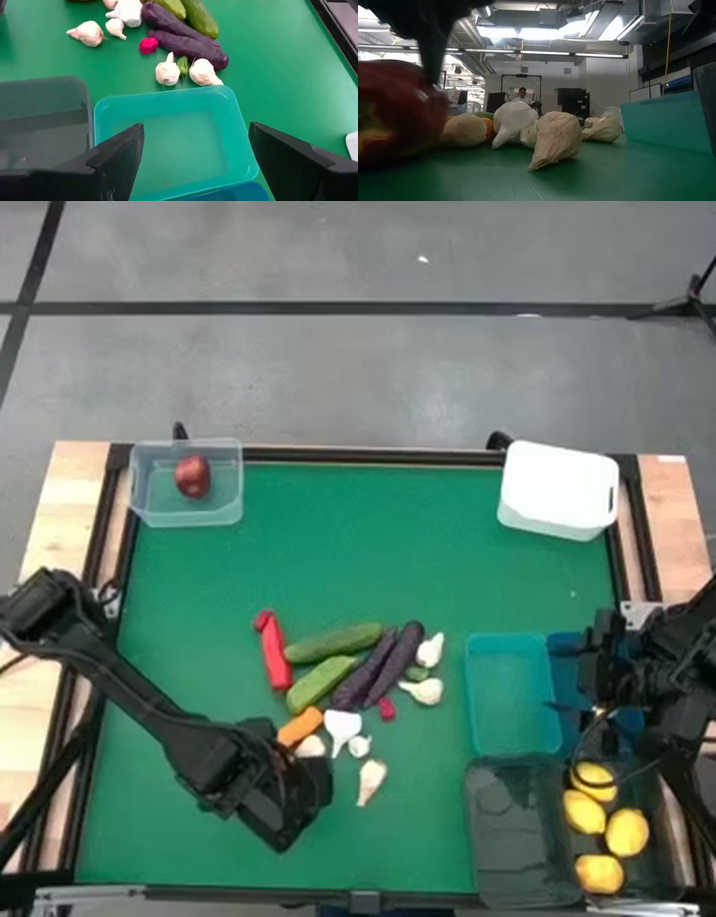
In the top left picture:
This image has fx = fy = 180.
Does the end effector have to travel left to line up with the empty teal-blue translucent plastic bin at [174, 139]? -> yes
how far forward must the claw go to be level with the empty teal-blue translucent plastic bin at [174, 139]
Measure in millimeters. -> about 149 mm
